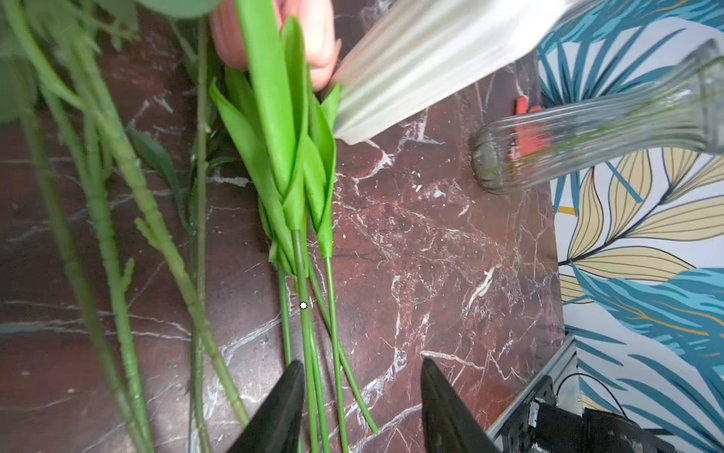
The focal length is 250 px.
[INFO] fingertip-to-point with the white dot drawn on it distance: 7 centimeters.
